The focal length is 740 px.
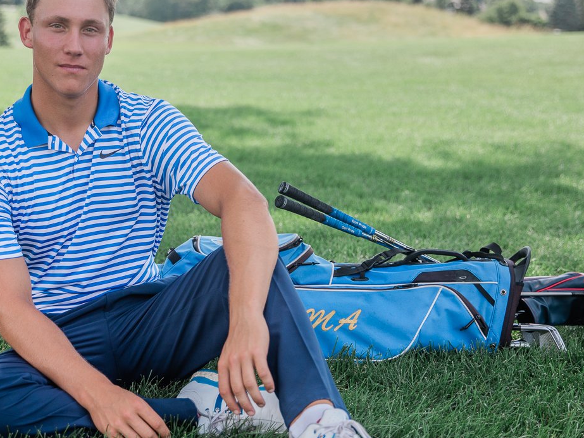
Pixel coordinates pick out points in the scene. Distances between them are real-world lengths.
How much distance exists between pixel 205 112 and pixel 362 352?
10.1 m

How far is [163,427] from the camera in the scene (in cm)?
247

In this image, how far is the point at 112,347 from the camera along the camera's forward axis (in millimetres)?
2847

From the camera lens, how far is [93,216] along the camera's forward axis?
2.83 m

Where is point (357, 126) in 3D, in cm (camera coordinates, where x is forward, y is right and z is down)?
(1206, 106, -151)

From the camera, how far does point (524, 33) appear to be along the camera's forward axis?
48.7 m

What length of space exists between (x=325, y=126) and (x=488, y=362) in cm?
884

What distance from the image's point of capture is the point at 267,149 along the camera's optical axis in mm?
9503

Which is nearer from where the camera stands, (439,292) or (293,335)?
(293,335)

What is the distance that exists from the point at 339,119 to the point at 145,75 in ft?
35.5

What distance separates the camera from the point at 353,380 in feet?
10.7

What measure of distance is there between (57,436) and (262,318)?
822mm

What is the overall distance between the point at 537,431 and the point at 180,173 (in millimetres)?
1656

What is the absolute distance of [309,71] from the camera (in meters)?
24.0

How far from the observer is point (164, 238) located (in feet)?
17.7

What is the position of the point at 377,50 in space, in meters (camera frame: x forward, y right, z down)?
(33.05, 3.79, -7.48)

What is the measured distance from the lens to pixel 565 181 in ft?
25.9

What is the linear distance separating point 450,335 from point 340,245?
1867 mm

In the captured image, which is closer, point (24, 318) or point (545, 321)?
point (24, 318)

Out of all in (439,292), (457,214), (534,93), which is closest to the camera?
(439,292)

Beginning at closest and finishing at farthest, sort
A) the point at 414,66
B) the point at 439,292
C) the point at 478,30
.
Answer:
the point at 439,292, the point at 414,66, the point at 478,30

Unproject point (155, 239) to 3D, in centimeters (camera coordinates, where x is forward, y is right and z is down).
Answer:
(311, -57, 9)

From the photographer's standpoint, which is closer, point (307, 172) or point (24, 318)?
point (24, 318)
